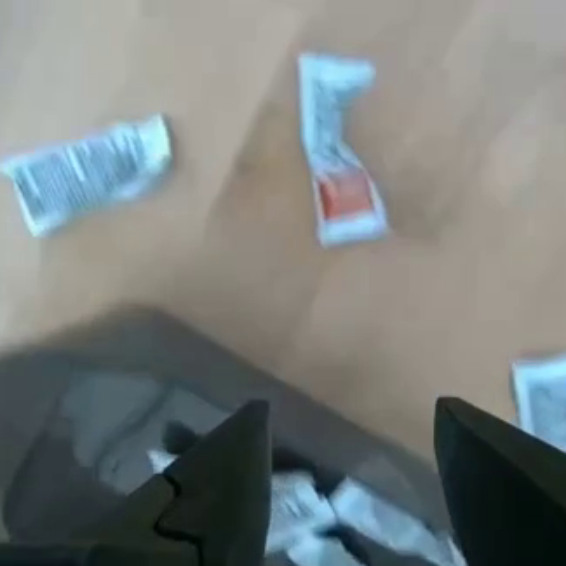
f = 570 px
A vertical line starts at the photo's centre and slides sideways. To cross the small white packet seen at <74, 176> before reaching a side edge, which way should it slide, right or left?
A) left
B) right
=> A) left
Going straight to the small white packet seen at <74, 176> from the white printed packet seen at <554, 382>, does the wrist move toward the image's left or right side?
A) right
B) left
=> B) left
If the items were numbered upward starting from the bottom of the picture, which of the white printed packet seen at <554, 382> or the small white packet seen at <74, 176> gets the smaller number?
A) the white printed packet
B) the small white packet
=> A) the white printed packet
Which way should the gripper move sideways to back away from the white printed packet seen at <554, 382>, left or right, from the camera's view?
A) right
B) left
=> B) left
